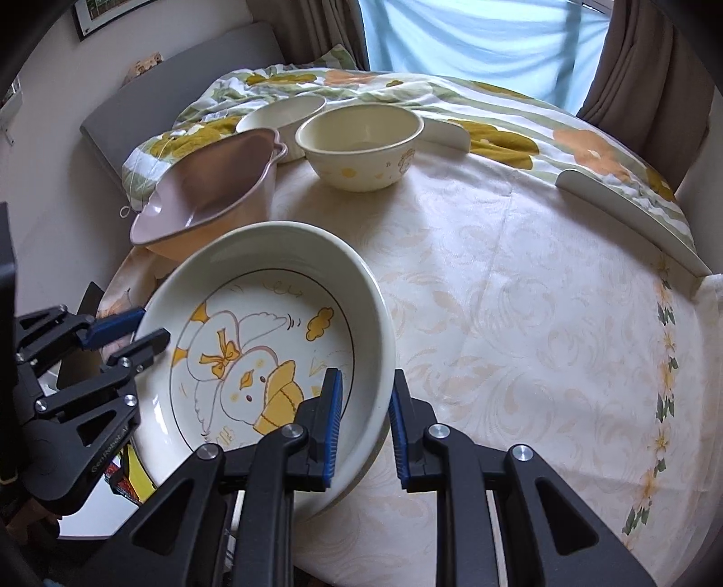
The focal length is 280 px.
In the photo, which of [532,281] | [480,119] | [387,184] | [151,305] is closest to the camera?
[151,305]

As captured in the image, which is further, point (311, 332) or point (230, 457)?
point (311, 332)

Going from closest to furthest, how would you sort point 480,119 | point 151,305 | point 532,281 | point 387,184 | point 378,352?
point 378,352
point 151,305
point 532,281
point 387,184
point 480,119

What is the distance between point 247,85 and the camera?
2.329ft

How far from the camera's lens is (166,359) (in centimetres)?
15.0

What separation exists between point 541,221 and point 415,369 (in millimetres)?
178

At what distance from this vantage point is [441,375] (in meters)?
0.16

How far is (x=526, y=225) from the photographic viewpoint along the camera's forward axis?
0.20 metres

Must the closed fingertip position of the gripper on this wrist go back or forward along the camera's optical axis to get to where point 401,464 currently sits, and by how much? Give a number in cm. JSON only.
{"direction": "back", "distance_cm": 5.9}

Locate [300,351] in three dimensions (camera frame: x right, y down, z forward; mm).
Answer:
(-34, 24, 149)

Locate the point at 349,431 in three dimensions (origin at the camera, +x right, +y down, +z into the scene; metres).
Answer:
(-0.007, 0.058, 0.120)

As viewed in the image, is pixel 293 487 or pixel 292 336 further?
pixel 292 336

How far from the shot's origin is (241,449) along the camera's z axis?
0.07 metres

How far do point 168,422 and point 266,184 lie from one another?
0.573ft

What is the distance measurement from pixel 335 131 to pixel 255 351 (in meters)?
0.22

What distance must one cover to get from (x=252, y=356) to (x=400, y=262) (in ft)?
0.39

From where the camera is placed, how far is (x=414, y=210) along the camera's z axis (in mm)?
219

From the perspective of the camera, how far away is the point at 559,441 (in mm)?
125

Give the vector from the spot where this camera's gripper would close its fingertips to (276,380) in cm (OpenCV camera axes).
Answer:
(-4.8, 0.3, 1.4)

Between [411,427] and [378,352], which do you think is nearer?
[411,427]

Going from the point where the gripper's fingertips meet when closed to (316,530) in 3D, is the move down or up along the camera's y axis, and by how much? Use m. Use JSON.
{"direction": "down", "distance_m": 0.090}

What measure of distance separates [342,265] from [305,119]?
0.19m

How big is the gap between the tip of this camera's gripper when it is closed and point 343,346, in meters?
0.03

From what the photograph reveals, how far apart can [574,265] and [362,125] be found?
0.23 m

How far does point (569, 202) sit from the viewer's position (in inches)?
8.19

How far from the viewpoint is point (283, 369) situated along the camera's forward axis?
145 mm

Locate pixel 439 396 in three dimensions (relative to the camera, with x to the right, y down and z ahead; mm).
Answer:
(44, 51, 150)
